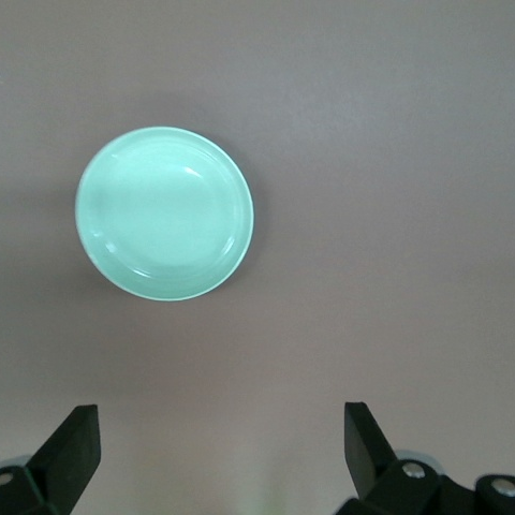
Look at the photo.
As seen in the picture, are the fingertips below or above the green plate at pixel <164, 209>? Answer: Below.
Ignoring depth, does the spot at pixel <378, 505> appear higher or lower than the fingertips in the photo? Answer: Lower.
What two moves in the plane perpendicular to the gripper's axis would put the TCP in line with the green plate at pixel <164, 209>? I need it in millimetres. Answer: Left 85mm, up 80mm.
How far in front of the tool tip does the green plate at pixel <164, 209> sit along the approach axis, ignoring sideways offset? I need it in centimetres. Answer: ~33.6cm.
